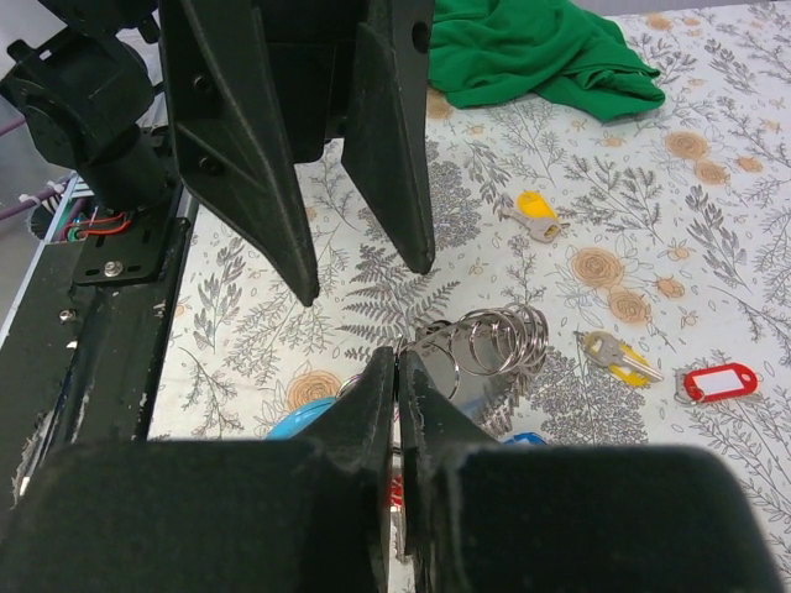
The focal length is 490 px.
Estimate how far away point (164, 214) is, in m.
0.423
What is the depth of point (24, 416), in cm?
33.1
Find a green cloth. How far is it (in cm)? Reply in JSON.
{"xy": [498, 50], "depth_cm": 48.1}
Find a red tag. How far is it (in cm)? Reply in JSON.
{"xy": [726, 382], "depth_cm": 31.8}
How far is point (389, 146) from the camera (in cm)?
16.9
